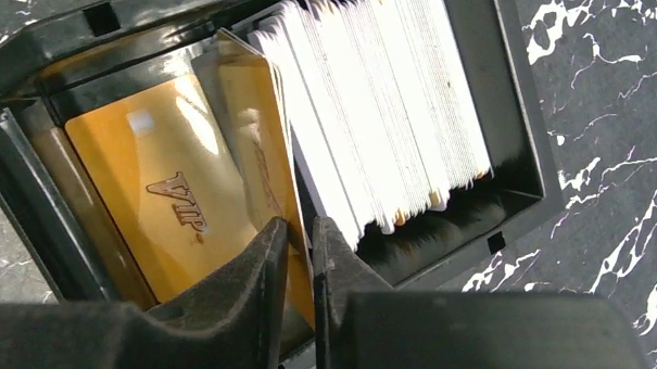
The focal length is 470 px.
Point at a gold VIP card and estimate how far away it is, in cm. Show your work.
Position in the image: (148, 141)
Edges: (111, 214), (228, 152)
Span in the image = sqrt((228 - 111)**2 + (214 - 152)**2) = 132 px
Real span ~ 4.5 cm
Distance from the camera = focal length * real span / span in the image = 470 * 4.5 / 132 = 16.0 cm
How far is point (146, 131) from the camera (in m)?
0.16
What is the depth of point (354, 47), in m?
0.17
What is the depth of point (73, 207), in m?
0.15
